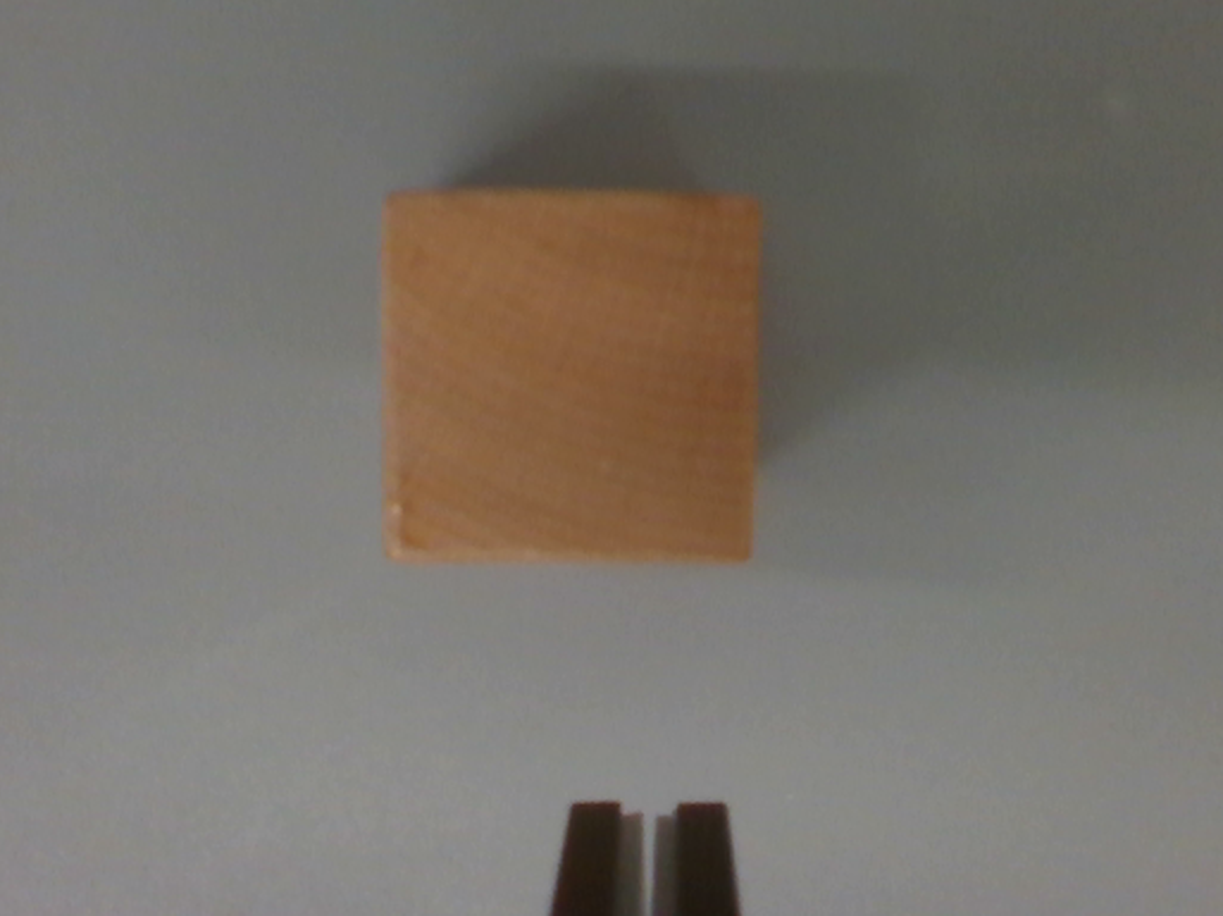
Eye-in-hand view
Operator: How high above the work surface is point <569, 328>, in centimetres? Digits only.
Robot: 4.3
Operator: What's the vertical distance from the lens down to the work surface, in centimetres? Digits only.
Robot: 21.1
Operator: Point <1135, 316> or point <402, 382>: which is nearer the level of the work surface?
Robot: point <1135, 316>
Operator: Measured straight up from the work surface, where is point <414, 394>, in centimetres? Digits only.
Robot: 4.3
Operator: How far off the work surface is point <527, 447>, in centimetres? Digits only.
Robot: 4.3
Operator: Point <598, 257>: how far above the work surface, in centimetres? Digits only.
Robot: 4.3
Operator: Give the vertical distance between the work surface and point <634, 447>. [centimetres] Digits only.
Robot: 4.3
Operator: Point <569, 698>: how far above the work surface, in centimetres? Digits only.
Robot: 0.0
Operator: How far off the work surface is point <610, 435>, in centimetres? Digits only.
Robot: 4.3
